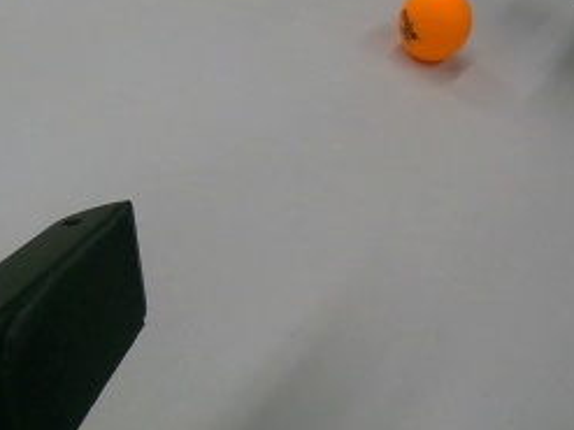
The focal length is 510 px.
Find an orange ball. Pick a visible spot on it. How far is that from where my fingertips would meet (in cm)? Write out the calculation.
Where the fingertips would meet: at (381, 220), depth: about 11.2 cm
Orange ball: at (438, 15), depth: about 26.2 cm
Forward = object depth - fingertip depth = 26.2 - 11.2 = 15.0 cm
Right of the fingertips: about 4.3 cm
Down from the fingertips: about -10.4 cm
Total distance = sqrt(forward^2 + right^2 + down^2) = sqrt(15.0^2 + 4.3^2 + (-10.4)^2) = 18.8 cm
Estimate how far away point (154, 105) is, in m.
0.232
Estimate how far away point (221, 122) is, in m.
0.231
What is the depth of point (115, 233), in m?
0.083
